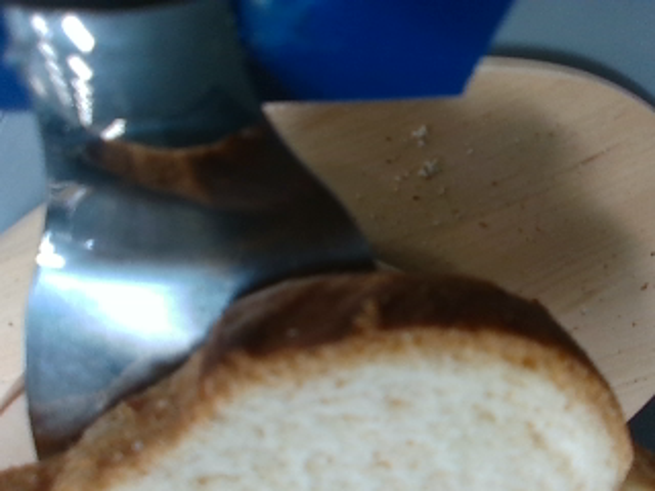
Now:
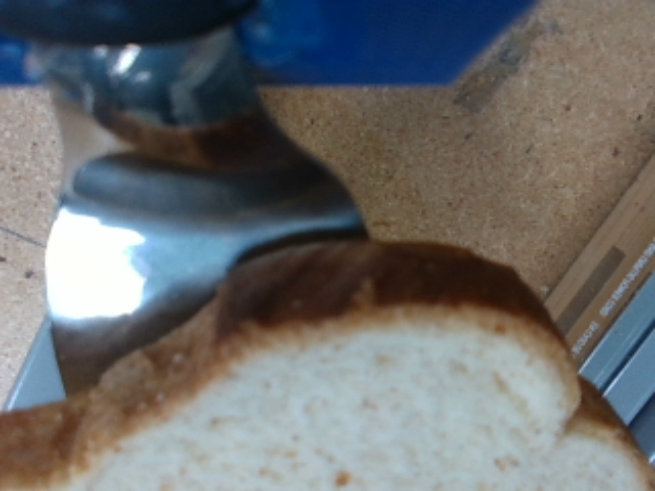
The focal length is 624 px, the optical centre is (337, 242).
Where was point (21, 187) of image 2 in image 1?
out of view
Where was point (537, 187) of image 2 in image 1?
out of view
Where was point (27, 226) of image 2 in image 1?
out of view
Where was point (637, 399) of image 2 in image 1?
out of view
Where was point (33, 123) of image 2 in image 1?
out of view
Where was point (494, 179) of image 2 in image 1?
out of view
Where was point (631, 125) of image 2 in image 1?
out of view
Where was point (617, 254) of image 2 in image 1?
out of view
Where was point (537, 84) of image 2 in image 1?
out of view
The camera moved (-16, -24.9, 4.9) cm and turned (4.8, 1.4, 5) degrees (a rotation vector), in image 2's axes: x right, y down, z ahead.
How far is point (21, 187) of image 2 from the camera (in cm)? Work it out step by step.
In image 1: out of view, so can't triangulate
Depth ≈ 23.2 cm
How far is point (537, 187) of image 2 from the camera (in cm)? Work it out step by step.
In image 1: out of view, so can't triangulate
Depth ≈ 24.6 cm
